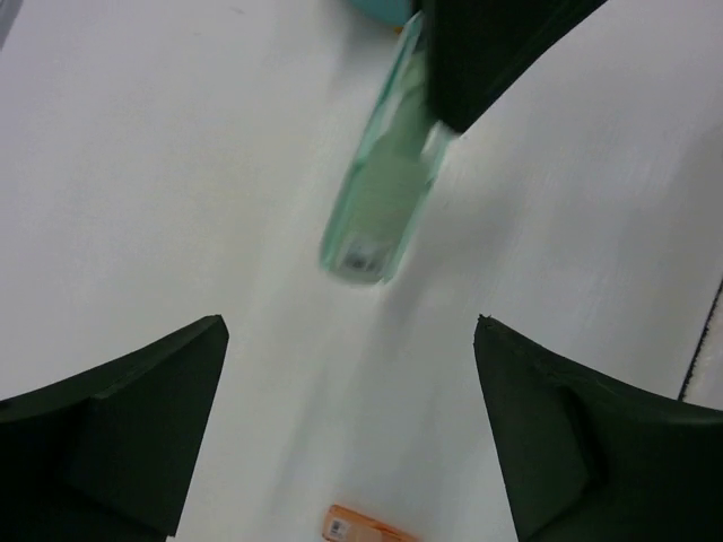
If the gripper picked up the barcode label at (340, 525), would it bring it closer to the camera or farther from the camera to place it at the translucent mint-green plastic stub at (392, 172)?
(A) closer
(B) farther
A

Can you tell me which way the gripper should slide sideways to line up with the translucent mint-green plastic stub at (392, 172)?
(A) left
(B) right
B

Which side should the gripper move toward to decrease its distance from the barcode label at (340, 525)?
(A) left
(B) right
A

